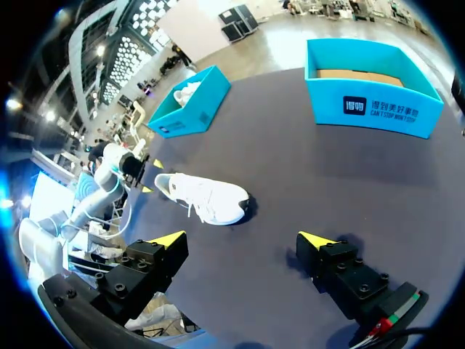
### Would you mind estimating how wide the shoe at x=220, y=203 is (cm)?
8.7 cm

